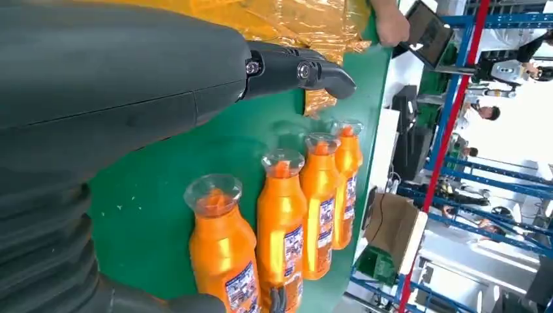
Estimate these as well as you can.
distance from camera to the bottle caps at (213, 194): 298 millimeters.
depth to pixel (373, 15): 606 millimeters.
the bottle caps at (213, 194) distance from pixel (242, 269): 100 millimeters.
pixel (215, 252) to pixel (233, 269) dist: 31 millimeters.
